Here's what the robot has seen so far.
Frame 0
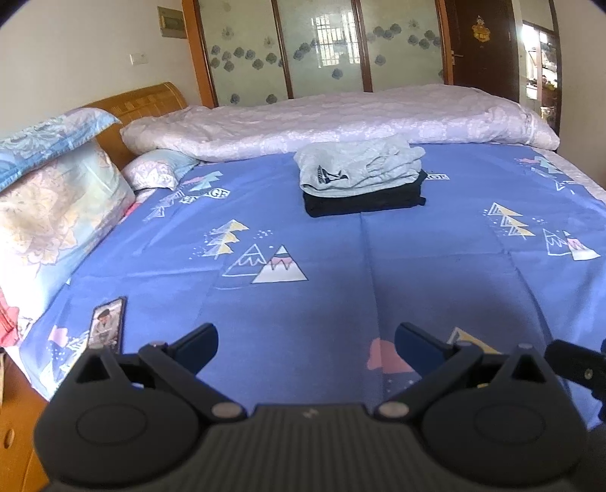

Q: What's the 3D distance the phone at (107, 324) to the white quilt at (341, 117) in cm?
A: 100 centimeters
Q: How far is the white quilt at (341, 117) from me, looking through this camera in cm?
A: 98 centimeters
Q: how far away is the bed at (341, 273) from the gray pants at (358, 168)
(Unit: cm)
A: 21 centimeters
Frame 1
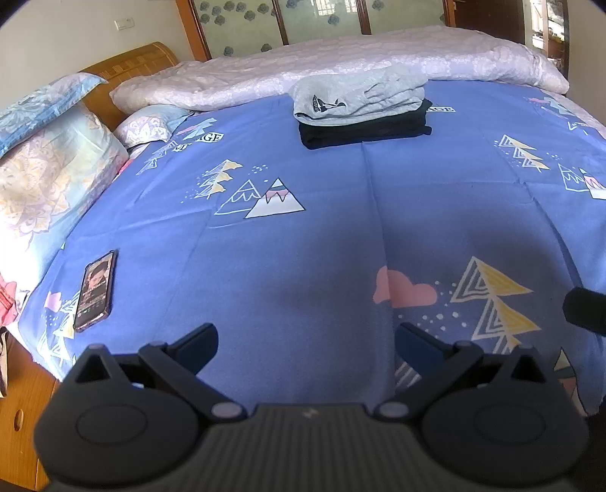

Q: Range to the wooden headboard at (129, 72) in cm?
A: 98 centimeters
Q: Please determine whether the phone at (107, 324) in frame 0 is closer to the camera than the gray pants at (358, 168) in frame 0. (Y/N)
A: Y
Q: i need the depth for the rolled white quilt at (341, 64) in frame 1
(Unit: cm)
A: 73 centimeters
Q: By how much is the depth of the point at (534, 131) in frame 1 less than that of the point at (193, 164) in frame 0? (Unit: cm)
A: 60 centimeters
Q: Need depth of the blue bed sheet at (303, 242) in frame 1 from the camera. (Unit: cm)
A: 32 centimeters
